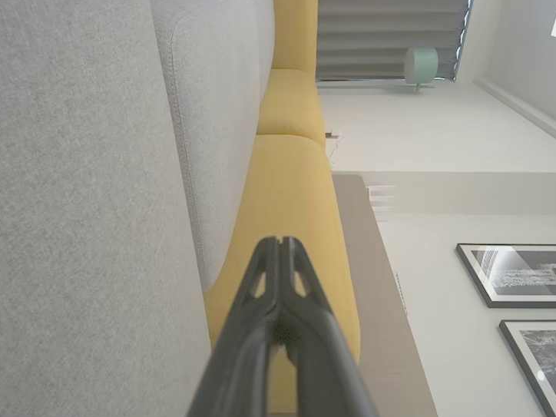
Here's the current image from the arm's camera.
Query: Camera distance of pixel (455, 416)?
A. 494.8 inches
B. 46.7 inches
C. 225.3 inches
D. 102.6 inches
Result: B.
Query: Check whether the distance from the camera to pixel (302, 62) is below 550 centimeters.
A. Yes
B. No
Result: A.
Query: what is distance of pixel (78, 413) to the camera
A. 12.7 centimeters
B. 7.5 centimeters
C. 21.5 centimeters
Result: C.
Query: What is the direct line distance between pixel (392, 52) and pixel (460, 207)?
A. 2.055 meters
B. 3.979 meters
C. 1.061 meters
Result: A.
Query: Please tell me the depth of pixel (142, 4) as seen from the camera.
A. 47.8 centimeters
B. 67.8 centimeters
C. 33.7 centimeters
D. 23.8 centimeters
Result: C.
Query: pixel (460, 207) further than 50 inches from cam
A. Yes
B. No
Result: A.
